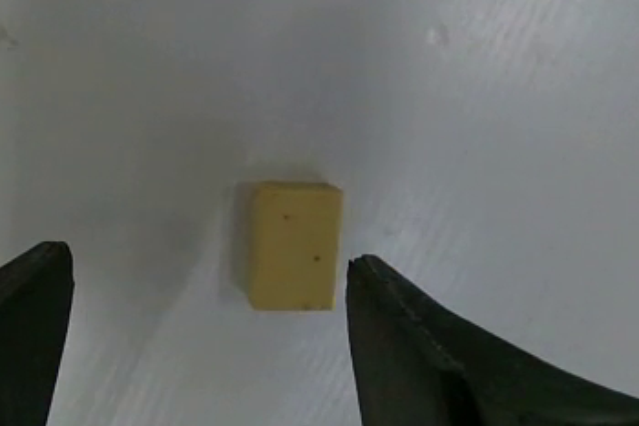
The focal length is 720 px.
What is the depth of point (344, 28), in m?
0.188
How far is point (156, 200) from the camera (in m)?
0.189
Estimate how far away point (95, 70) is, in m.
0.180
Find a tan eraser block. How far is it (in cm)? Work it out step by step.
Location: (296, 216)
Opposite edges: (293, 309), (297, 182)
Size in the image = √((297 - 293)² + (309 - 182)²) = 127 px
True size ≈ 3.4 cm
Distance = focal length × true size / size in the image = 720 × 3.4 / 127 = 19.3 cm
